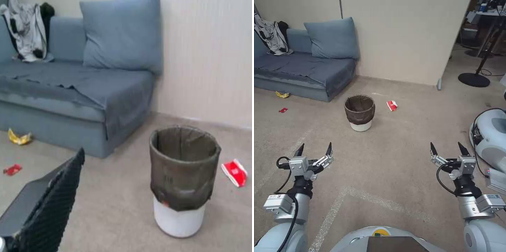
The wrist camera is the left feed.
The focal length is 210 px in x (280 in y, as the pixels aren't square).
The trash bin at 182,180 is roughly 229 millimeters across.
The trash bin at 182,180 sits 710 millimeters from the camera.
The camera sees the red-and-white carton at 235,172 at a depth of 1127 millimeters.
Looking at the yellow wrapper at 18,138 and the small red wrapper at 12,169, what sits nearer the lens is the small red wrapper.
